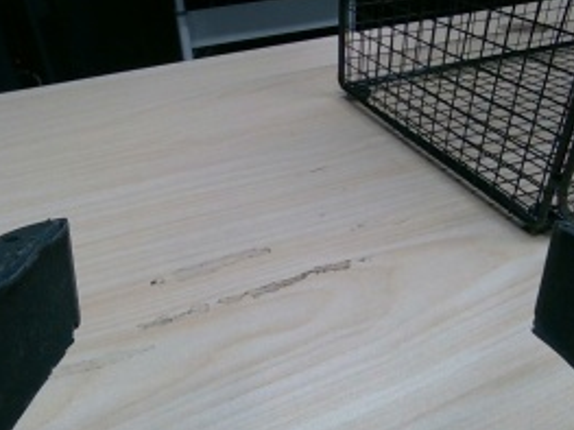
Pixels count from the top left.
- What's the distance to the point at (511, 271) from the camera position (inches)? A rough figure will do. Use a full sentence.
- From the viewpoint of this photo, the point at (511, 271) is 8 inches away.
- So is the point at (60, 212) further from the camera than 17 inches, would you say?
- No
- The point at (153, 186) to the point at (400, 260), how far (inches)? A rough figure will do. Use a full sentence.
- The straight-line distance between the point at (153, 186) and the point at (400, 260) is 6 inches.
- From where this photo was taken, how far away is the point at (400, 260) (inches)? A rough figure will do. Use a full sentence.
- The point at (400, 260) appears at a camera distance of 9 inches.
